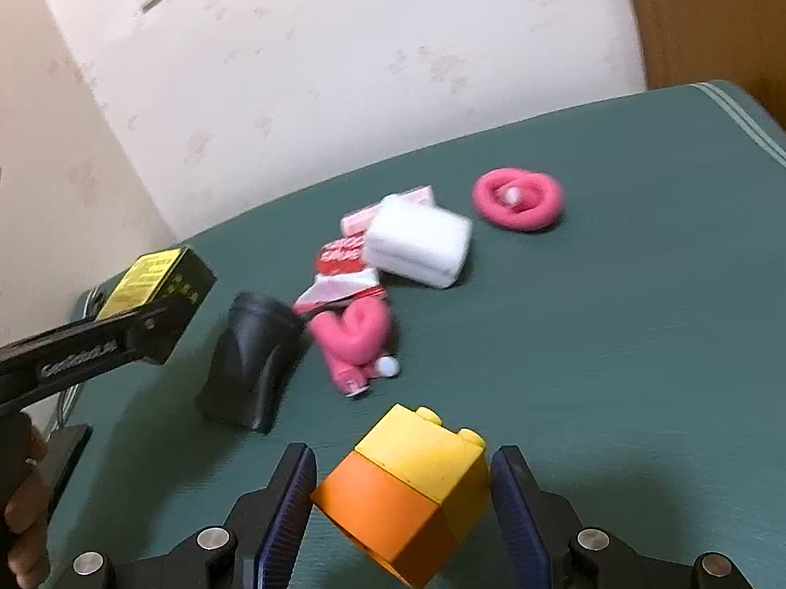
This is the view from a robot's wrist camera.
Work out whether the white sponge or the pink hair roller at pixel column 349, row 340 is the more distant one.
The white sponge
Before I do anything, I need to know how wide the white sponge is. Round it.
6 centimetres
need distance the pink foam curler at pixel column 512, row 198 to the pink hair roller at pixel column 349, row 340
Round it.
14 centimetres
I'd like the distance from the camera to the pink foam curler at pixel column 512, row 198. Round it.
27 centimetres
